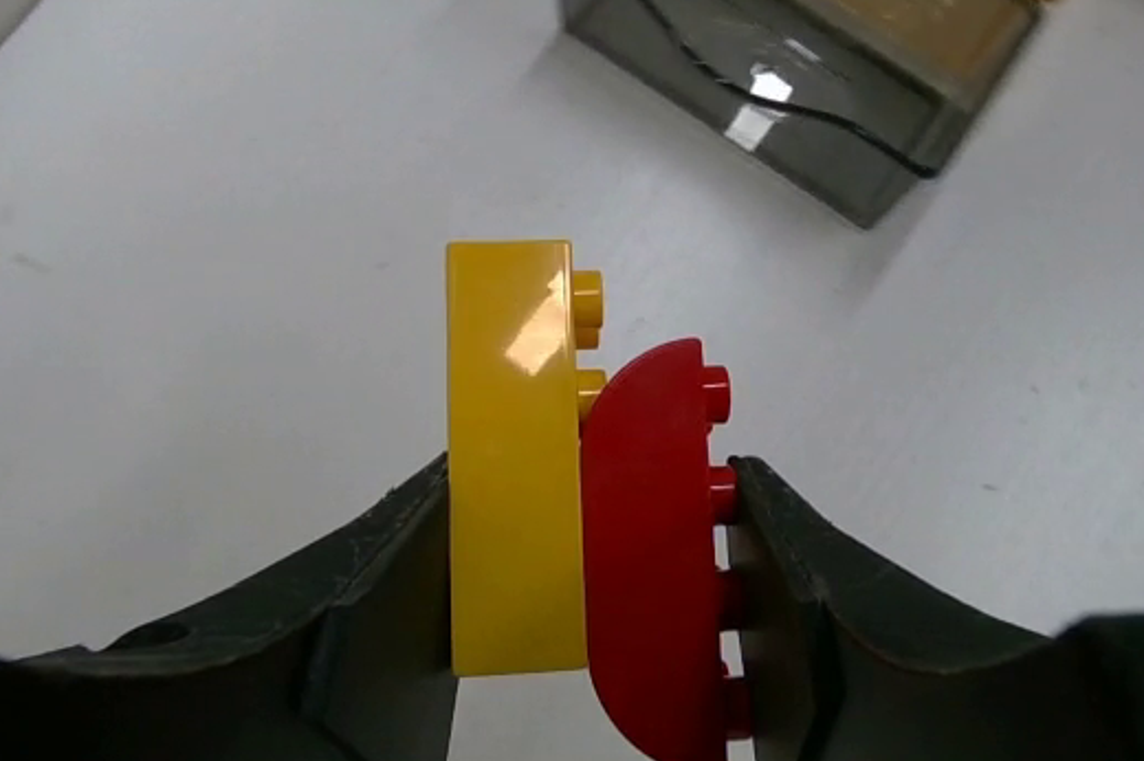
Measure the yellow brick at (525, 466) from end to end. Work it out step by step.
Physical span ≈ 6.4 cm
Edges: (525, 240), (525, 671)
Span in pixels = 671 - 240 = 431 px
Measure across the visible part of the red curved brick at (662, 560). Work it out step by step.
Physical span ≈ 1.9 cm
Edges: (583, 564), (713, 558)
Span in pixels = √((713 - 583)² + (564 - 558)²) = 130 px
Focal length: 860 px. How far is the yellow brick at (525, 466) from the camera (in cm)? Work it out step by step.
Depth = focal length × physical span / span in pixels = 860 × 6.4 / 431 = 12.8 cm
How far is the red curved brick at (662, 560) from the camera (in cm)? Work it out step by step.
Depth = focal length × physical span / span in pixels = 860 × 1.9 / 130 = 12.6 cm
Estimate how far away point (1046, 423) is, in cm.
33.3
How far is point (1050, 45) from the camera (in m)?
0.36
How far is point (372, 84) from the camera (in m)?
0.34
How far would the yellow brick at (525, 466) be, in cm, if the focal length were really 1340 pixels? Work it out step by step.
Depth = focal length × physical span / span in pixels = 1340 × 6.4 / 431 = 19.9 cm
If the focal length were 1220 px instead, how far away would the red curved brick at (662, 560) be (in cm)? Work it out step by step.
Depth = focal length × physical span / span in pixels = 1220 × 1.9 / 130 = 17.8 cm
